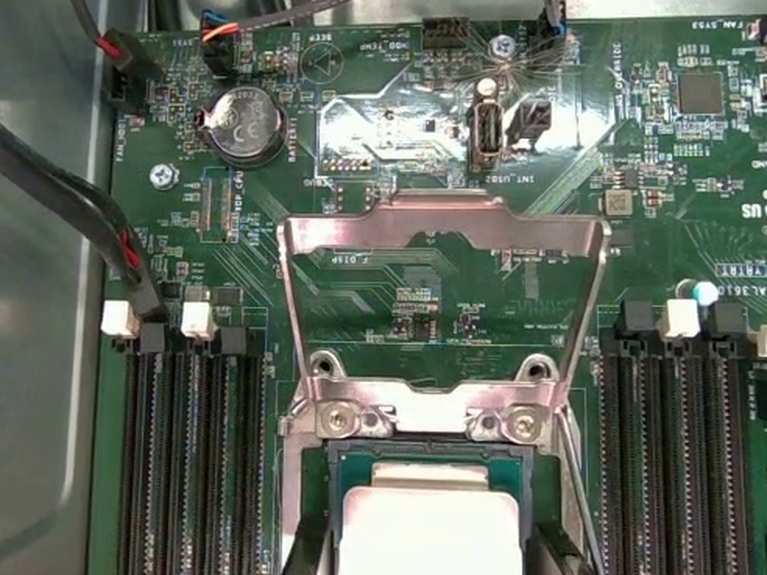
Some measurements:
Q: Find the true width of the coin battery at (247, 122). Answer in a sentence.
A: From the image, the width of the coin battery at (247, 122) is estimated at 2.3 cm.
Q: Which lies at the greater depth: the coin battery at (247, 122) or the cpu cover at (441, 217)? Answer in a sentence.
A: When the coin battery at (247, 122) and the cpu cover at (441, 217) are compared by camera distance, the farther is the coin battery.
